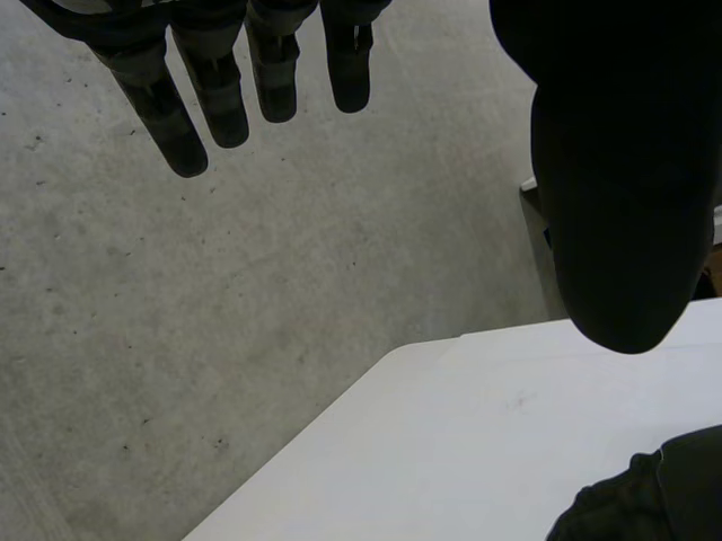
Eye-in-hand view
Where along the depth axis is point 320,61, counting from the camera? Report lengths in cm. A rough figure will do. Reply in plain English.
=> Roughly 103 cm from the viewpoint.
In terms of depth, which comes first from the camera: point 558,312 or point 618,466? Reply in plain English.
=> I'd say point 618,466.
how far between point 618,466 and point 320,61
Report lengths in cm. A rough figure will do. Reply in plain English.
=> Just about 98 cm.
